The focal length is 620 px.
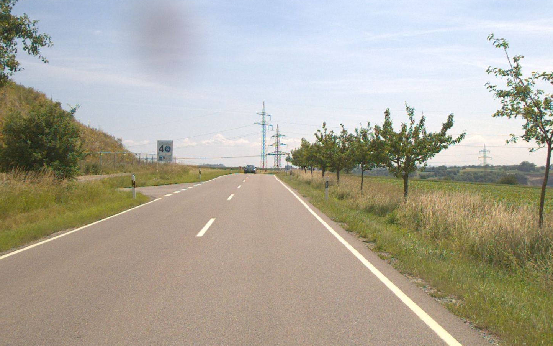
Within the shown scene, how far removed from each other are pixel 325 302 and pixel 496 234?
18.9 feet

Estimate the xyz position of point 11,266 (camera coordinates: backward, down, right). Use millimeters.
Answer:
(-9469, 1358, -4054)

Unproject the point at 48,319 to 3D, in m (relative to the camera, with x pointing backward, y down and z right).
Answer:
(-6.17, 1.39, -2.26)

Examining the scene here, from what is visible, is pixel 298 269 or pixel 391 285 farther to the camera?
pixel 298 269

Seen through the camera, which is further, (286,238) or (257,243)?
(286,238)

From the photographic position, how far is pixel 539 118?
12.4m

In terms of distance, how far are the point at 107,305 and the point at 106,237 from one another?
6635 millimetres

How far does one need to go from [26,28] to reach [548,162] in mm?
11651

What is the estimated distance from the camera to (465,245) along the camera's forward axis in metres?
13.2

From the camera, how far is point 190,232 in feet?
44.8

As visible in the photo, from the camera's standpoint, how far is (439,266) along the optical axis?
9285mm

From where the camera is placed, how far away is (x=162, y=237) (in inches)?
507

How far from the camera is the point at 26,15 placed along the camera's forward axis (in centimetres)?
1384

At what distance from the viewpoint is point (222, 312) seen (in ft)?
21.0

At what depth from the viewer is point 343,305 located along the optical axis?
266 inches

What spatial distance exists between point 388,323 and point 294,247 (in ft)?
17.8

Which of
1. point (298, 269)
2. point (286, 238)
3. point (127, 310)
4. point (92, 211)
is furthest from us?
point (92, 211)

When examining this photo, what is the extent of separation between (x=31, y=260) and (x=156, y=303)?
14.1ft

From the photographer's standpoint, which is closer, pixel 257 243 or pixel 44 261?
pixel 44 261

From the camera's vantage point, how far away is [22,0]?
1480 cm

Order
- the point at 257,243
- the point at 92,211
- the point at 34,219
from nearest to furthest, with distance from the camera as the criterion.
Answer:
the point at 257,243, the point at 34,219, the point at 92,211

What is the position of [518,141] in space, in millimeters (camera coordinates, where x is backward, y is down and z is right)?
(-13916, -673, 5443)

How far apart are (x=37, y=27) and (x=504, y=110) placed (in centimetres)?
1075
